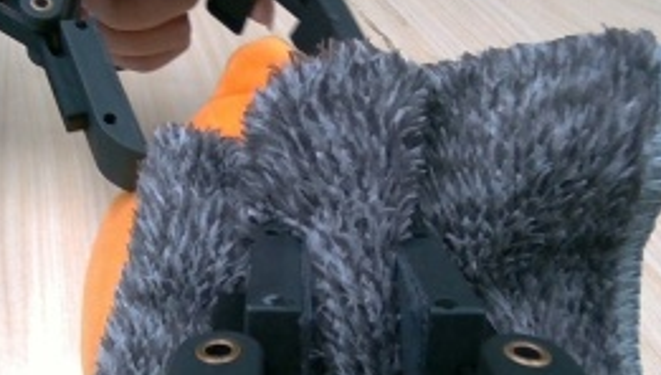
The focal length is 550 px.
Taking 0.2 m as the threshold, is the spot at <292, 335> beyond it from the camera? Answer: Nope.
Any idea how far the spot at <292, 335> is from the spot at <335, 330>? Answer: Approximately 0.013 m.
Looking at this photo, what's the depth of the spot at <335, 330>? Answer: Approximately 0.082 m.
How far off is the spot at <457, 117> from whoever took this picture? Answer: Approximately 0.087 m.
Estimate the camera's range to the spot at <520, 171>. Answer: Approximately 0.086 m.
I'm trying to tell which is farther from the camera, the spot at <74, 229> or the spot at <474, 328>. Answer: The spot at <74, 229>.
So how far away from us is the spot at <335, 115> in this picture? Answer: Approximately 0.079 m.
